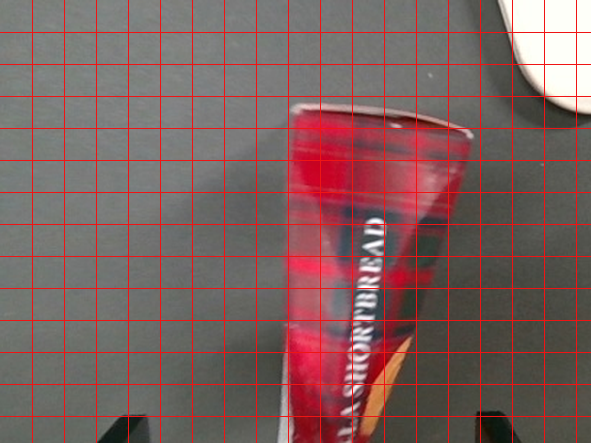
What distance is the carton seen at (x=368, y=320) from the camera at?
12.2 cm
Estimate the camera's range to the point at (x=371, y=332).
12.2 cm
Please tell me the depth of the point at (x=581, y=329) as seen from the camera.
23.8 cm
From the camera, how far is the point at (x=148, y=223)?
22.5 cm
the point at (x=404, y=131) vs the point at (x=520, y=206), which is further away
the point at (x=520, y=206)
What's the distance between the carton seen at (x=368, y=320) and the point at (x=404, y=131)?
4.2 cm
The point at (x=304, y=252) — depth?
12.7 cm
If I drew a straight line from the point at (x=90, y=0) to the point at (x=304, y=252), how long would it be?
14.2 cm
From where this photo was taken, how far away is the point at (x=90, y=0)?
21.1 cm
